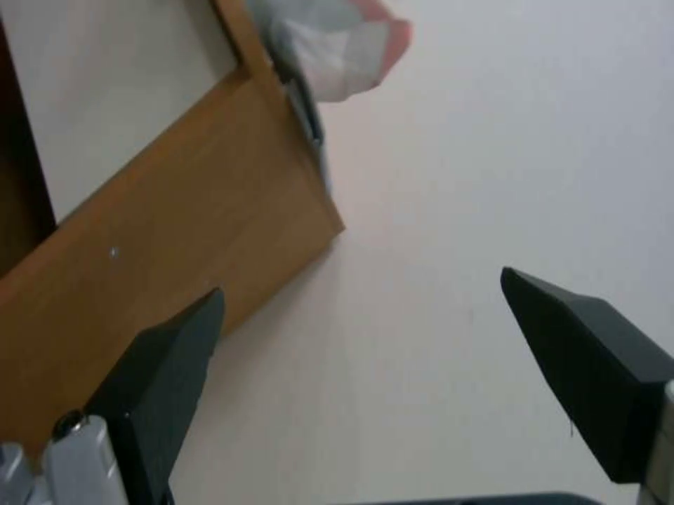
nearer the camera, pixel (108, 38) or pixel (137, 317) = Pixel (108, 38).
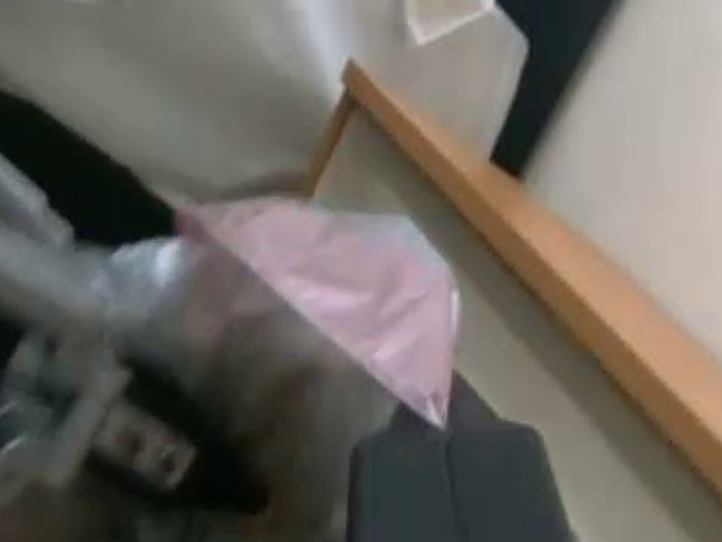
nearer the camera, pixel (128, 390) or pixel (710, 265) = Pixel (128, 390).
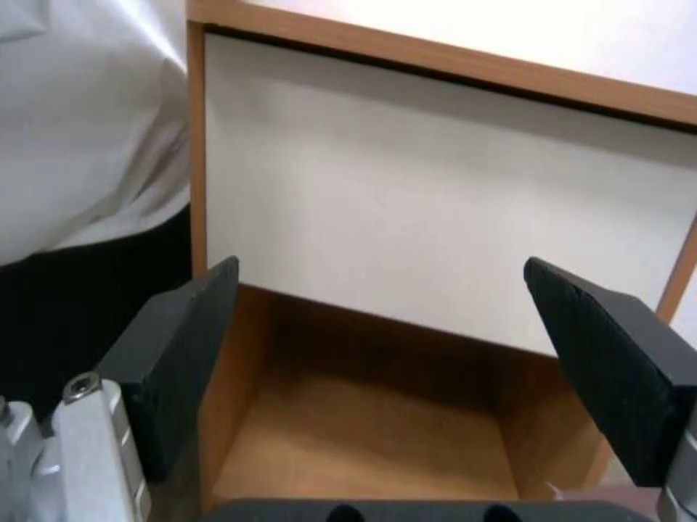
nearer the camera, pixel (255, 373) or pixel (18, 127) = Pixel (18, 127).
